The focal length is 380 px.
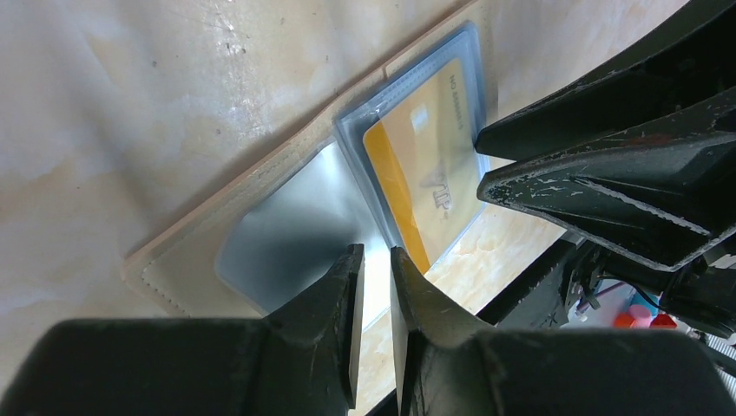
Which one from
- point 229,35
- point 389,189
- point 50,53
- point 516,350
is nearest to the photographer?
point 516,350

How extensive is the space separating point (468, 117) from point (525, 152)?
32 mm

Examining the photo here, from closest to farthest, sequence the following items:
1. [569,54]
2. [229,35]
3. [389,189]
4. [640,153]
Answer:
[229,35] < [640,153] < [389,189] < [569,54]

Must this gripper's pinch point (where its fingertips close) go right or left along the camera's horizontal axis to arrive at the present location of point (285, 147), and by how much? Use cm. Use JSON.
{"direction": "left", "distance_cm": 2.8}

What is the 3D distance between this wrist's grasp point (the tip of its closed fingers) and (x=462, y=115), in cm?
7.3

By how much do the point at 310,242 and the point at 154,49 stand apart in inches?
3.01

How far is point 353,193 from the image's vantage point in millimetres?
143

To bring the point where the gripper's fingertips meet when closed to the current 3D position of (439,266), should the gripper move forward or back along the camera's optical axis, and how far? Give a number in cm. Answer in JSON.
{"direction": "forward", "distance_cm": 6.2}

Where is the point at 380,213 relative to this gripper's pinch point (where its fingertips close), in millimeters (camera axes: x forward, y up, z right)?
(6, 17, 3)

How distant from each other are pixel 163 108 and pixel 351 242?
0.270 feet

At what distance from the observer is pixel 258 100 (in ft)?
0.355

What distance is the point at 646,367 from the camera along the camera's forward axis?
0.031m

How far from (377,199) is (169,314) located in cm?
8.2

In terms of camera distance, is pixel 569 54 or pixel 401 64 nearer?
pixel 401 64

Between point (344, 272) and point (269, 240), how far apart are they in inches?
1.27

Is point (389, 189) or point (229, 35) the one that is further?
point (389, 189)

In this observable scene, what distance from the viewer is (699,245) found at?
0.432 feet

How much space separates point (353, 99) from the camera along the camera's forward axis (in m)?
0.130

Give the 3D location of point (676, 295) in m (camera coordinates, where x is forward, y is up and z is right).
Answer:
(0.358, -0.085, 0.292)

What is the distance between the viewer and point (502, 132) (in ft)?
0.545

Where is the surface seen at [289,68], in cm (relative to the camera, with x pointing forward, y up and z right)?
(11.2, 4.2, -2.5)

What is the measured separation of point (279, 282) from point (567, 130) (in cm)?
13.4

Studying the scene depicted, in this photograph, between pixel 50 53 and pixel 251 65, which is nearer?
pixel 50 53

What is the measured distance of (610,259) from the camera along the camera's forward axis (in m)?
0.409

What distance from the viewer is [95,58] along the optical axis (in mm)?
81

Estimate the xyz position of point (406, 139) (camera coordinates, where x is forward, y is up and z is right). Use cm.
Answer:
(14.6, 2.7, 1.3)

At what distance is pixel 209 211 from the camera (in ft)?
0.361
